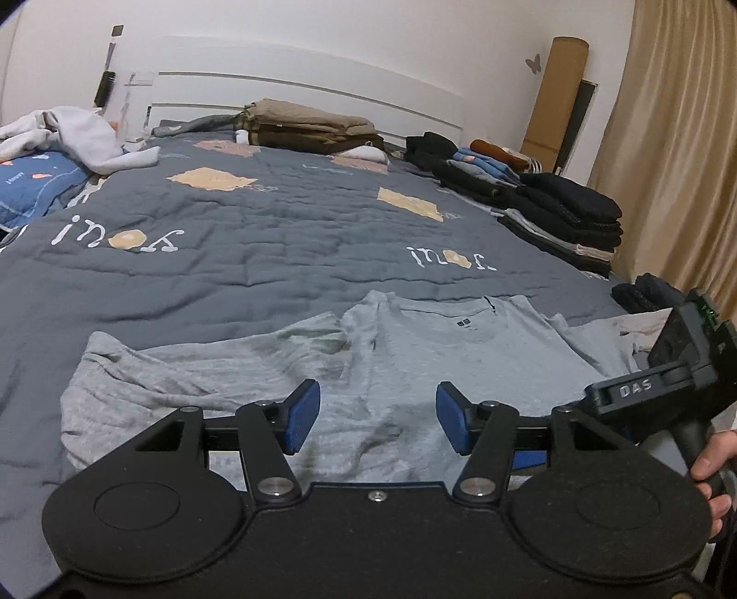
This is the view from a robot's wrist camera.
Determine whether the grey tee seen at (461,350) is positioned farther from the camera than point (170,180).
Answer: nope
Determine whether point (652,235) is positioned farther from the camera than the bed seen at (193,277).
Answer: yep
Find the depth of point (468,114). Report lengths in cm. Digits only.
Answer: 189.2
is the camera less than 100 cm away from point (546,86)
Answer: nope
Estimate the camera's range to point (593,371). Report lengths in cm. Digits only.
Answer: 37.4
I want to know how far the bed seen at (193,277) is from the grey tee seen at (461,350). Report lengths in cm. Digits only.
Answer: 31.0
